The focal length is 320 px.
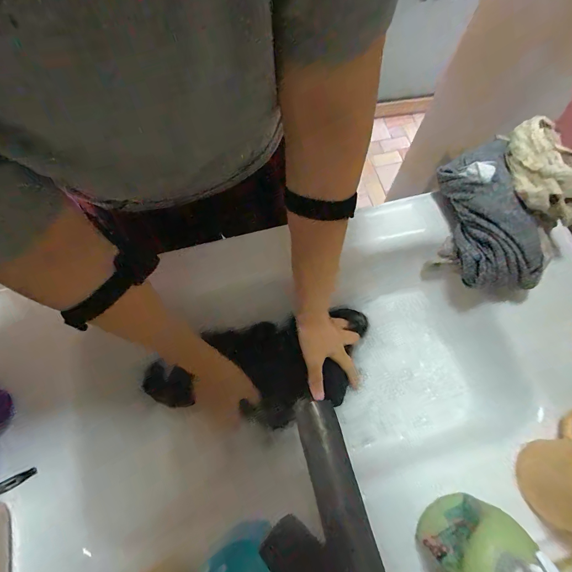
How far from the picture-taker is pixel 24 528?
1.160 ft

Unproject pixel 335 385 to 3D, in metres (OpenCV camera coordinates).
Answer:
(0.068, 0.136, 0.430)

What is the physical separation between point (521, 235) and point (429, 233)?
146mm

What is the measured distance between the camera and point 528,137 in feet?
1.287

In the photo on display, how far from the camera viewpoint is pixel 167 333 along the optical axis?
1.484 feet

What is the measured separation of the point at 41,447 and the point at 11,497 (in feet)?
0.176

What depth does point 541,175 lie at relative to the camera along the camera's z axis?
37.9cm

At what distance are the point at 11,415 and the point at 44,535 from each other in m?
0.144

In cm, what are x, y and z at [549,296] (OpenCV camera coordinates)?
(43.2, 1.8, 51.9)

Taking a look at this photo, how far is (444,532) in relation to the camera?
0.318m

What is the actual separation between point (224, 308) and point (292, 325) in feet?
0.333

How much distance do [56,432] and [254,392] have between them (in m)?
0.250

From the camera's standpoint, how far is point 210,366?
0.451 m

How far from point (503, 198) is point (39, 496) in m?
0.661

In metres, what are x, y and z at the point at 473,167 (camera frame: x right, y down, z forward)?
(0.257, -0.163, 0.433)

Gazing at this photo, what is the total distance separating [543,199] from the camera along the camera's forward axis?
14.93 inches

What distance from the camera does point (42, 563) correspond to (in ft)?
1.108

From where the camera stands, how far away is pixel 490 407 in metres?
0.426
